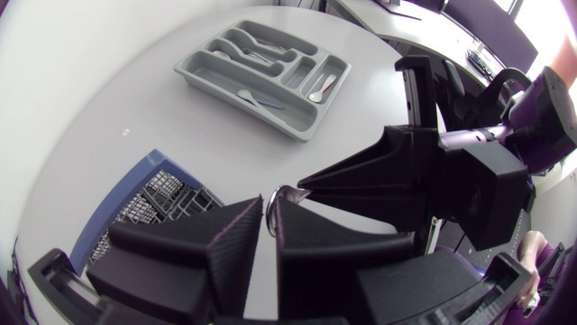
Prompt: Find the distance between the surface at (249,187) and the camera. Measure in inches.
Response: roughly 13.8 in

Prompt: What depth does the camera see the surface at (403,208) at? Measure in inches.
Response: roughly 4.3 in

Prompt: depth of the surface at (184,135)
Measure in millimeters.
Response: roughly 392 mm

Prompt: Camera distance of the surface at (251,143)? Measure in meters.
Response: roughly 0.394 m

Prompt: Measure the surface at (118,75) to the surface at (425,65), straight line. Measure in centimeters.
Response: roughly 75.5 cm

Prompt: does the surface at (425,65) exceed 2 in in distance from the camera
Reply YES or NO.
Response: YES

